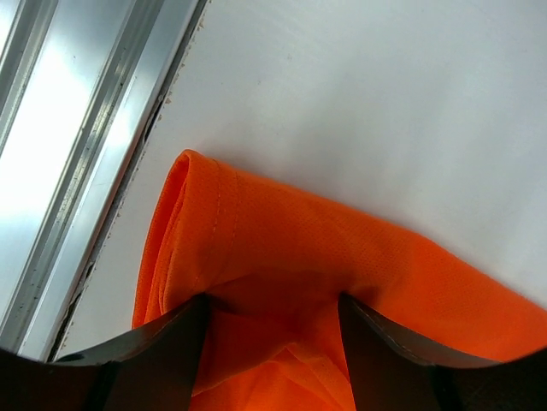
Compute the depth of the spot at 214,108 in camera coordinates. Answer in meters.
0.127 meters.
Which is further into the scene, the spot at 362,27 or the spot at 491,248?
The spot at 491,248.
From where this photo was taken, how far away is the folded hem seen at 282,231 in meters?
0.130 meters.
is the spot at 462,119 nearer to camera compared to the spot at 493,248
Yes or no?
Yes.
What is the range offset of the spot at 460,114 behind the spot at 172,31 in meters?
0.041 meters.
